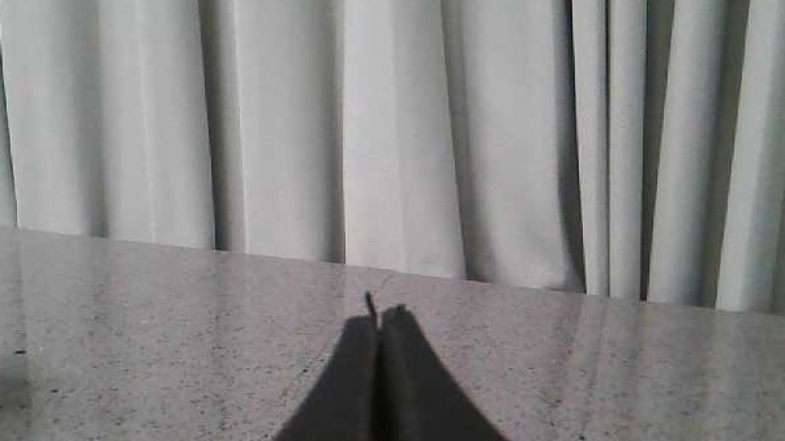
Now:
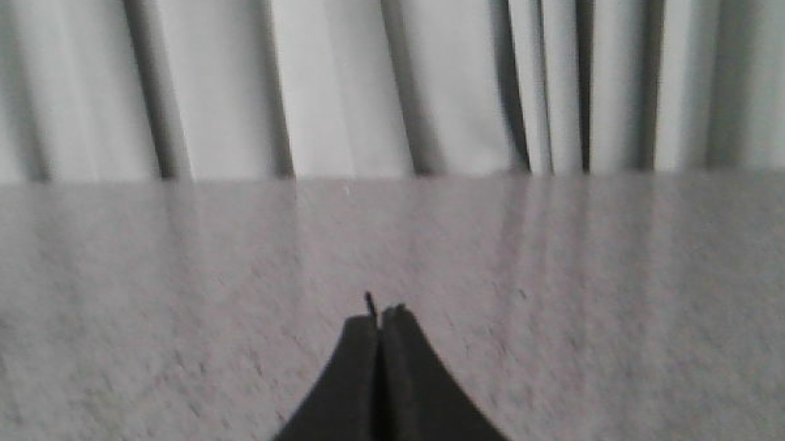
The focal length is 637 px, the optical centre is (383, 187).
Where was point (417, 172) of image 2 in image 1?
[469, 277]
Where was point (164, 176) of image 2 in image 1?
[218, 249]
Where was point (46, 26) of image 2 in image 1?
[131, 91]
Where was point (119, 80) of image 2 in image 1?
[190, 149]
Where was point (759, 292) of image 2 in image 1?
out of view
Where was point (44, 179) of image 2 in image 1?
[104, 236]
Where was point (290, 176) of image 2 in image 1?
[338, 263]
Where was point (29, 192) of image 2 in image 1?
[87, 245]
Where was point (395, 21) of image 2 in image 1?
[462, 124]
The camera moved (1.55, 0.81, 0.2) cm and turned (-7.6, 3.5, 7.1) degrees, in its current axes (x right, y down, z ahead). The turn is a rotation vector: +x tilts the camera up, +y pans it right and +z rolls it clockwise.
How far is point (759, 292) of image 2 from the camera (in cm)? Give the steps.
In image 1: out of view, so can't triangulate
Estimated depth ≈ 35.8 cm
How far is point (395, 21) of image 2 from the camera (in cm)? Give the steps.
In image 1: (462, 124)
Lens distortion: small
Without the rotation = (462, 124) rotated by (7.6, -3.5, -7.1) degrees = (410, 31)
Disparity in x = 410 - 395 = 15 px
Pixels from centre = 410 - 383 = 27 px
Depth = (focal length * move right - pixels from centre * move ahead) / disparity = (637 * 1.55 - 27 * 0.2) / 15 = (987.35 - 5.4) / 15 = 981.95 / 15 = 65.5 cm
